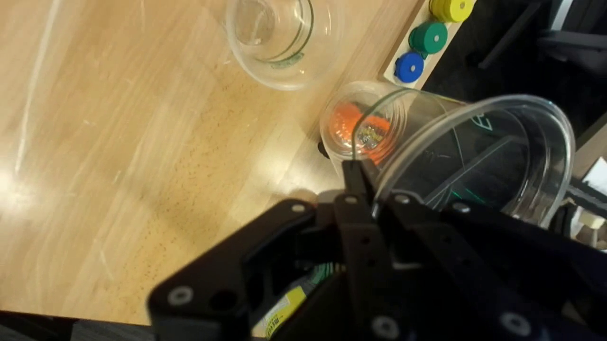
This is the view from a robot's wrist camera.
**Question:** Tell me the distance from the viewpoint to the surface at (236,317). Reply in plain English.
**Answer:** About 8.4 centimeters from the camera.

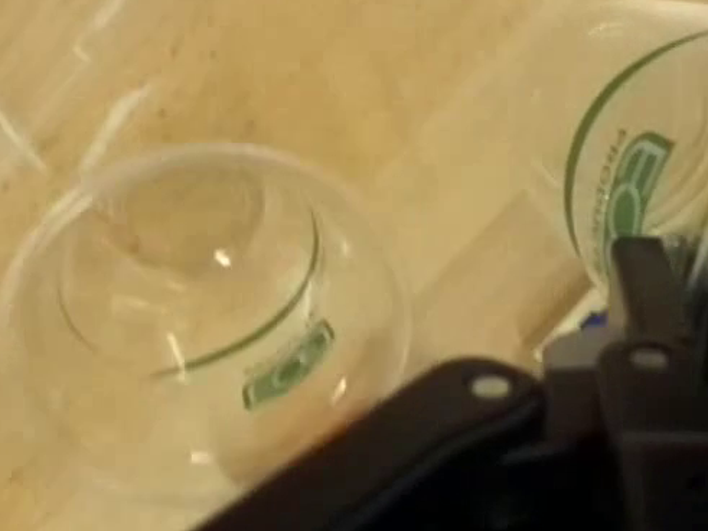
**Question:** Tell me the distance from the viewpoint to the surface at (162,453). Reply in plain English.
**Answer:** About 37.9 centimeters from the camera.

